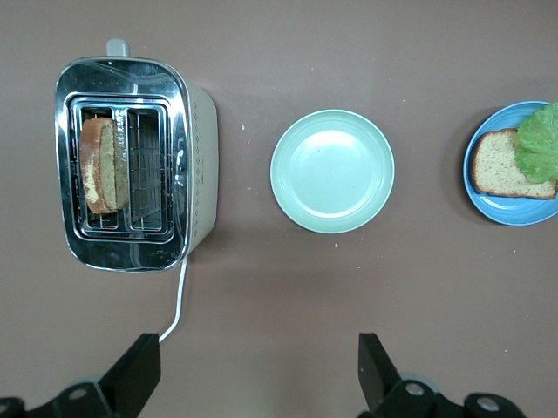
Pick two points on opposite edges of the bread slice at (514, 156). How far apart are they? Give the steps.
Real size ≈ 10.7 cm
Edge pixels: (512, 196), (516, 129)
Size in pixels = √((516 − 512)² + (196 − 129)²) = 67 px
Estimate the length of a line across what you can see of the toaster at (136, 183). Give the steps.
Real size ≈ 24.5 cm
Edge pixels: (136, 57), (136, 271)
Size in pixels = 271 − 57 = 214 px
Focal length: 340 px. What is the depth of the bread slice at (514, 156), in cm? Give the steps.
Distance = focal length × real size ÷ size in pixels = 340 × 10.7 ÷ 67 = 54.3 cm
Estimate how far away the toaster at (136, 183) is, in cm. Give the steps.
Distance = focal length × real size ÷ size in pixels = 340 × 24.5 ÷ 214 = 38.9 cm
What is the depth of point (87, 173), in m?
0.34
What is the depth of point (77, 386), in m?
0.11
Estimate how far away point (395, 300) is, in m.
0.61
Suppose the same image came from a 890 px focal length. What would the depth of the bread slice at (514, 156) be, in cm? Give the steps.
Distance = focal length × real size ÷ size in pixels = 890 × 10.7 ÷ 67 = 142.1 cm
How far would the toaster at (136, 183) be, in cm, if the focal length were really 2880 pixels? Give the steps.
Distance = focal length × real size ÷ size in pixels = 2880 × 24.5 ÷ 214 = 329.7 cm
